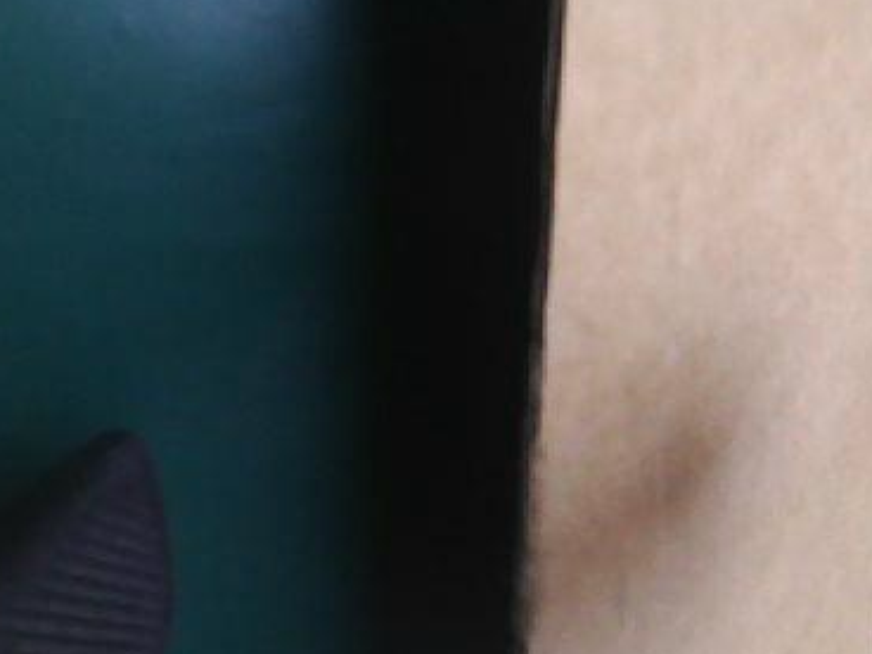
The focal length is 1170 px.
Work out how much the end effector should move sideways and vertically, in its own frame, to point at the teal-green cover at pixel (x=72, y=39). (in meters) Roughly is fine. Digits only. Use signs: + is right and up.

(-0.05, 0.04)

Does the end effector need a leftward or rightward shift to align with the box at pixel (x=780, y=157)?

right

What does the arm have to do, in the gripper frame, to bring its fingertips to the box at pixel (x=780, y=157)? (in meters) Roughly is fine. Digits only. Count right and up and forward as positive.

(0.02, 0.03, 0.02)

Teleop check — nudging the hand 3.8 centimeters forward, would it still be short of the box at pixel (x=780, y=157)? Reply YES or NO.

NO.

